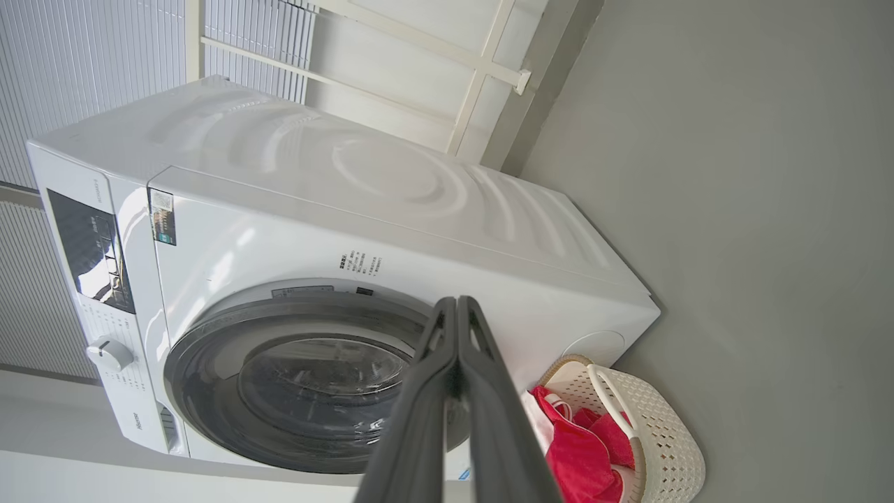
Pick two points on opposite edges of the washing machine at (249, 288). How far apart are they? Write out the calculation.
Real span ≈ 83.3 cm
Opposite edges: (87, 349), (533, 184)
Apparent span = √((533 − 87)² + (349 − 184)²) = 476 px
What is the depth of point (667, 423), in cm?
43.6
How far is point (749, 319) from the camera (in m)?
0.41
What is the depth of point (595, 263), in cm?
57.2
